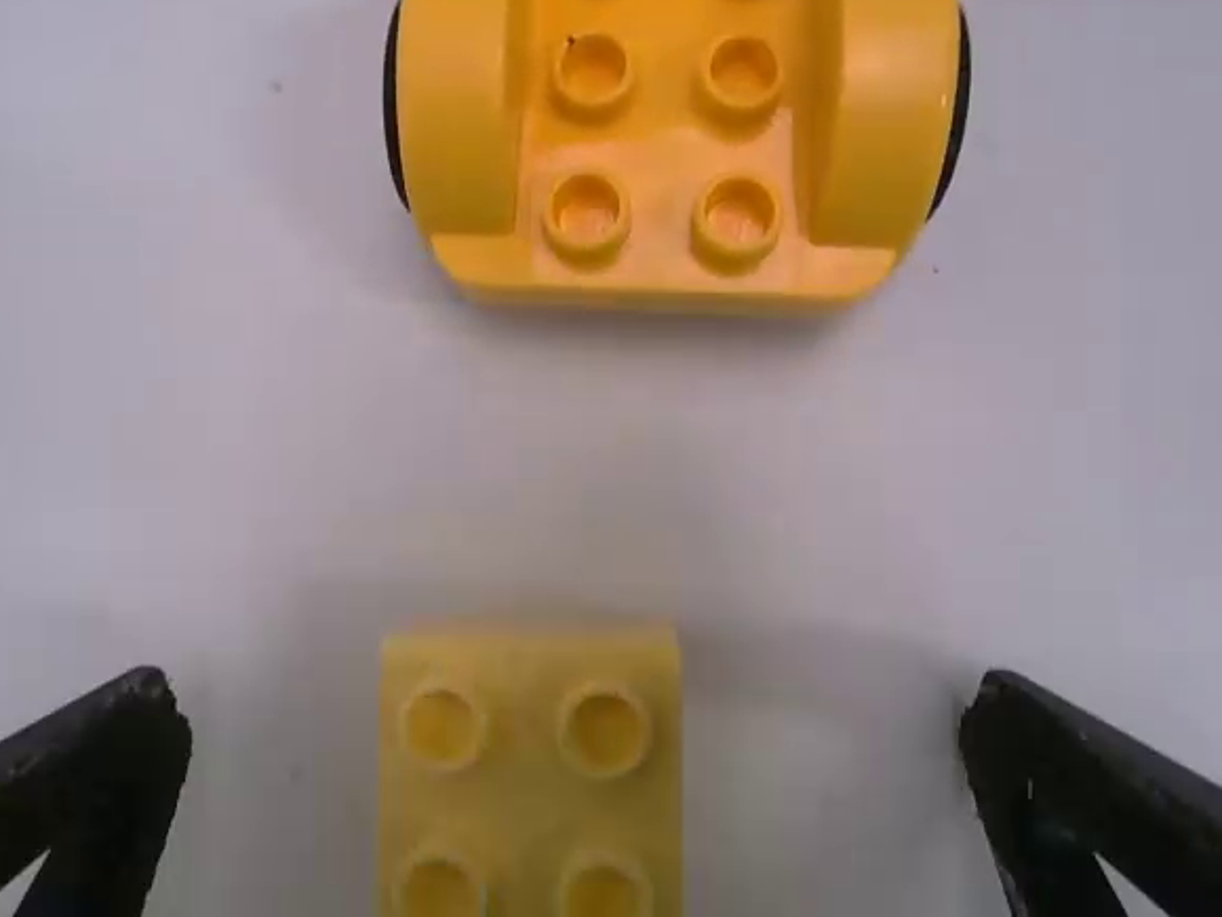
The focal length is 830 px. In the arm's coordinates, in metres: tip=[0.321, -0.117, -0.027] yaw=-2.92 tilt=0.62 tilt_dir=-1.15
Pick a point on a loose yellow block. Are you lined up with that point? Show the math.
Loose yellow block: pixel (534, 791)
Spot straight below the gripper: (570, 717)
Offset right in the image ≈ -0.002 m
Offset up in the image ≈ -0.005 m
Image right, in the arm's axes = (cos(yaw), sin(yaw)) = (cos(-2.92), sin(-2.92)) = (-0.976, -0.220)
Image up, in the arm's axes = (-sin(yaw), cos(yaw)) = (0.220, -0.976)
Move = offset right · image right + offset up · image up = -0.002 · (-0.976, -0.220) + (-0.005) · (0.220, -0.976) = (0.001, 0.005) m
New position = tip + move = (0.321, -0.117) + (0.001, 0.005) = (0.322, -0.112) m
Length of the move = √(0.001² + 0.005²) = 0.005 m
Lined up (within 0.02 m)? 0.005 < 0.02, so yes
